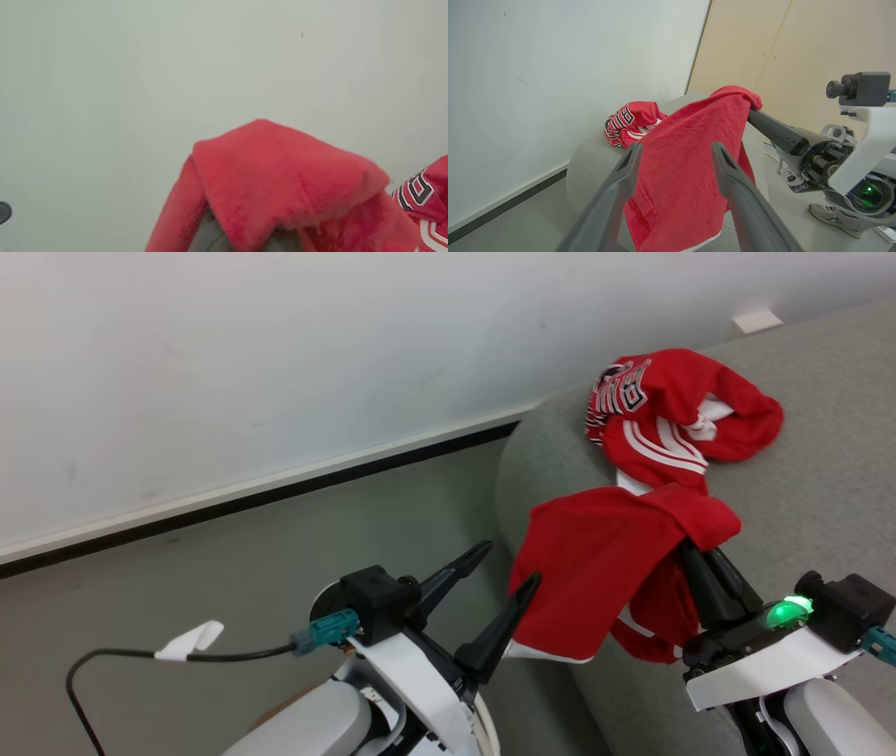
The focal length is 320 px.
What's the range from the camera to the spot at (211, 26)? 629 millimeters
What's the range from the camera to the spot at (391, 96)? 597 millimeters
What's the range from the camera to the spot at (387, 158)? 634 millimeters
